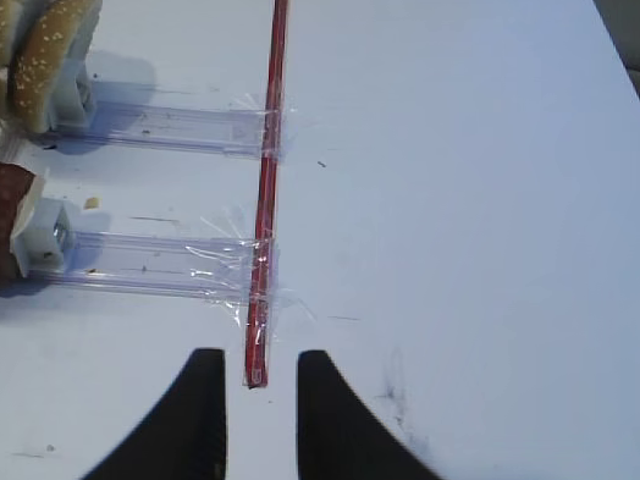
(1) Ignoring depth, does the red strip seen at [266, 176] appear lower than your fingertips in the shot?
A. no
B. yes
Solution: A.
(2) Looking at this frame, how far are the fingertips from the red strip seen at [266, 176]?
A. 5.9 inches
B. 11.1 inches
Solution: B.
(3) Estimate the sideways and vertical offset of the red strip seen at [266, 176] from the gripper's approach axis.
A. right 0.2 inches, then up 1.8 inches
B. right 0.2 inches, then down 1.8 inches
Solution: B.
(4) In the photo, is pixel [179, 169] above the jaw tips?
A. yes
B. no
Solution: A.
